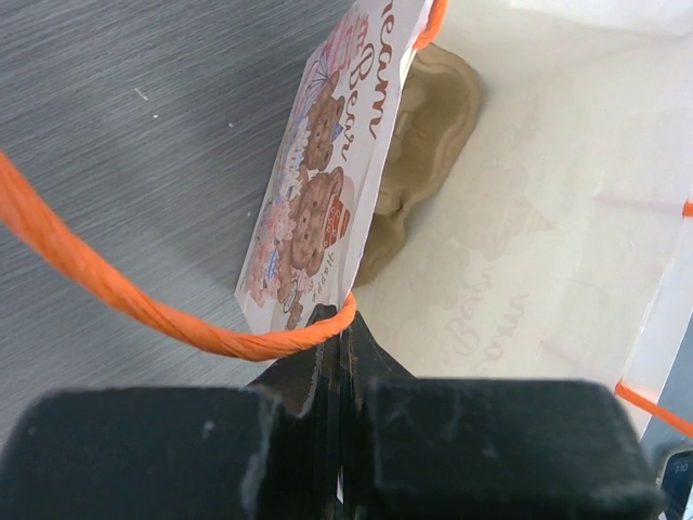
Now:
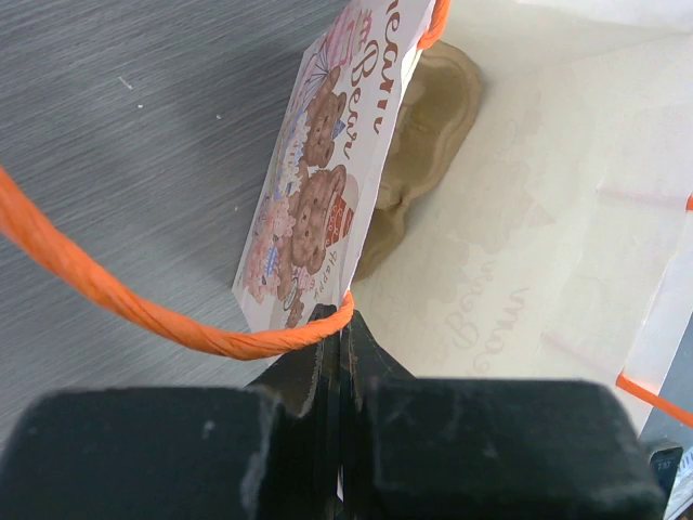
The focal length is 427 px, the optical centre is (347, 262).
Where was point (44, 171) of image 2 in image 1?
[65, 181]
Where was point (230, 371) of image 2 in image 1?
[244, 373]
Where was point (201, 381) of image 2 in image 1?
[216, 384]
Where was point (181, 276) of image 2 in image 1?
[196, 281]
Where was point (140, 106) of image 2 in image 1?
[155, 116]
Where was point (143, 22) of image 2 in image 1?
[158, 35]
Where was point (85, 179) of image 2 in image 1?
[103, 187]
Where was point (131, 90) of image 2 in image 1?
[147, 101]
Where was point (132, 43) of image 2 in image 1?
[148, 56]
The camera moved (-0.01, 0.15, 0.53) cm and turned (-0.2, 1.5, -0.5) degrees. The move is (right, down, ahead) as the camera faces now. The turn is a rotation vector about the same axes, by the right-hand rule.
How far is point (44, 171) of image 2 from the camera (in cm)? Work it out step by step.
In image 1: (65, 181)
Lens distortion: small
Corrected for the turn = (65, 181) rotated by (0.2, -1.5, 0.5) degrees = (49, 175)
Parallax in x = 49 − 44 = 5 px, too small to triangulate
Estimated depth ≈ 29.9 cm
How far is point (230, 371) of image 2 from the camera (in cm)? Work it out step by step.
In image 1: (244, 373)
Lens distortion: small
Corrected for the turn = (244, 373) rotated by (0.2, -1.5, 0.5) degrees = (231, 371)
Parallax in x = 231 − 230 = 1 px, too small to triangulate
Estimated depth ≈ 38.3 cm
